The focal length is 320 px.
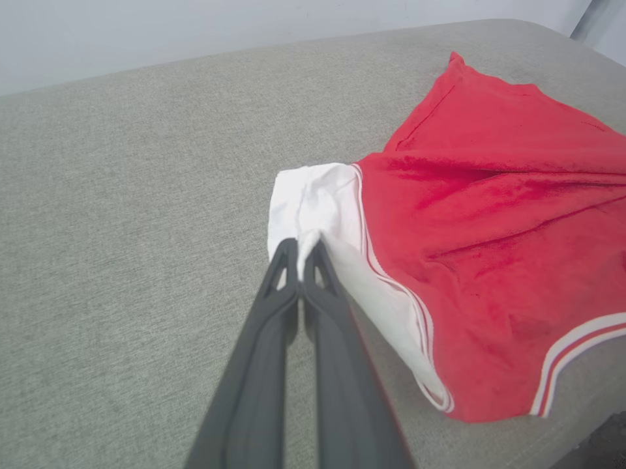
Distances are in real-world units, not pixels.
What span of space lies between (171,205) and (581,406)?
12.20 inches

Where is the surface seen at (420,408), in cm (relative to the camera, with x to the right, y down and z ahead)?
(6.2, 10.0, 18.5)

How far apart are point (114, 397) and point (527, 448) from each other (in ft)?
0.77

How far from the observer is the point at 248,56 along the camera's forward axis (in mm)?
389

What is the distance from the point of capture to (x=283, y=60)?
0.39 m

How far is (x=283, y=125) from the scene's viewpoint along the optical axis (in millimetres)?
300

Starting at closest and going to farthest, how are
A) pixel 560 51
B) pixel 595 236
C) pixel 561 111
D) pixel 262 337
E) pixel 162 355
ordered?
pixel 262 337
pixel 162 355
pixel 595 236
pixel 561 111
pixel 560 51

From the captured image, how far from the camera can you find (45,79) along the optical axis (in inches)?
19.57

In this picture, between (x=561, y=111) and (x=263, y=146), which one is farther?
(x=561, y=111)

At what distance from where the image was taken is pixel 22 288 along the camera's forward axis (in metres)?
0.20

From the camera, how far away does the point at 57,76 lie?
0.50m

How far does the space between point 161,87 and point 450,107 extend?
0.31 meters

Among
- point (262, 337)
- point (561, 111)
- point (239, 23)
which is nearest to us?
point (262, 337)

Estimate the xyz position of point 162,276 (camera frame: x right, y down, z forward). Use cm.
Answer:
(-9.8, 2.7, 20.8)

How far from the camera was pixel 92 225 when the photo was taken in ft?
0.74

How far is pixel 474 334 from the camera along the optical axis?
0.654 feet

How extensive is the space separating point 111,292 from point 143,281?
0.02 m

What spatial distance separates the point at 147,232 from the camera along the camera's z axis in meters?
0.23

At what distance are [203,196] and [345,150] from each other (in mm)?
128

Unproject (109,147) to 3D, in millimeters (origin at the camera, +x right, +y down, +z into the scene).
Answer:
(-179, -77, 275)

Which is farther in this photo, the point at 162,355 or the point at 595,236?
the point at 595,236

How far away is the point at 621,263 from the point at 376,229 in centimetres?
19.8
